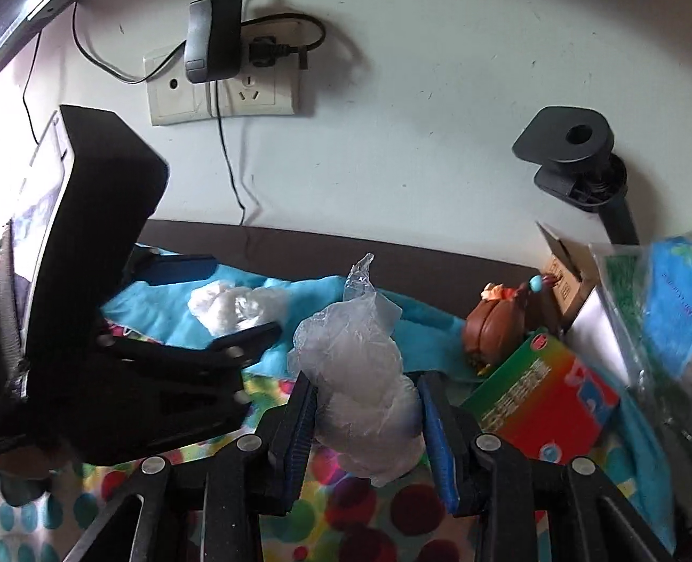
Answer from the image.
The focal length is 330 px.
<question>Is the black clamp mount at (571, 158) further back in the scene than the black adapter at (208, 38)? Return a boolean.</question>
<answer>false</answer>
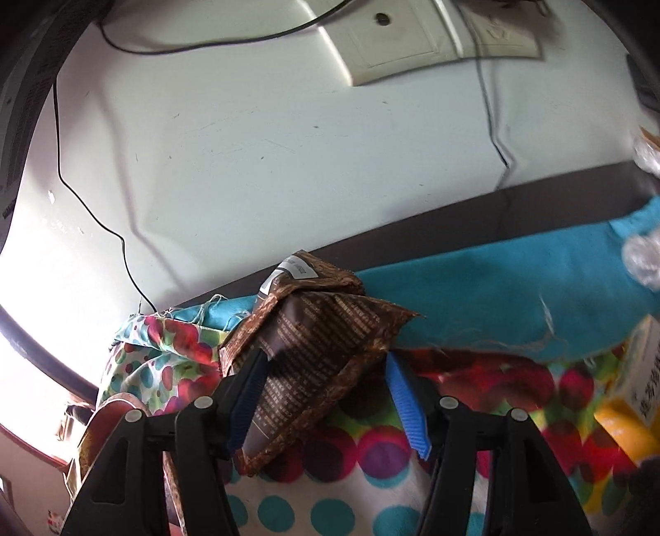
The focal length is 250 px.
<question>Is the surface at (495, 238) further back in the scene than the crumpled brown printed foil packet at (318, 351)? Return a boolean.</question>
<answer>true</answer>
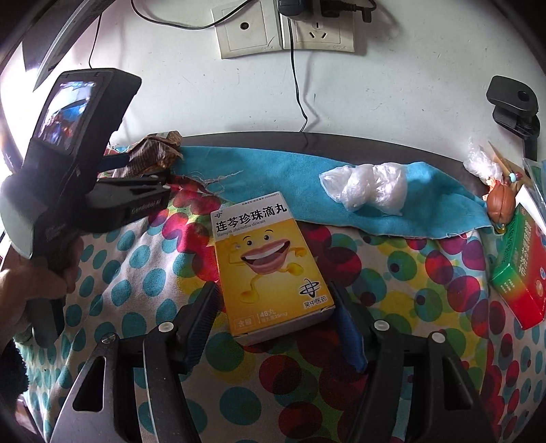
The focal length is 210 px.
<question>Is the turquoise cloth strip at (273, 177) further back in the scene than the surface at (332, 330)? Return a boolean.</question>
<answer>true</answer>
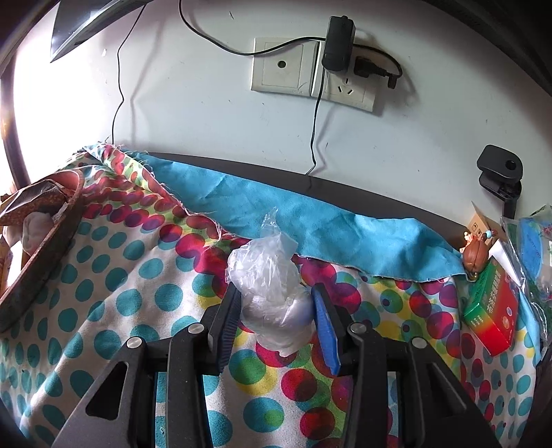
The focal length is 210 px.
<question>Is the polka-dot cloth at (121, 293) further back in the scene than the blue cloth at (328, 227)? Return a boolean.</question>
<answer>false</answer>
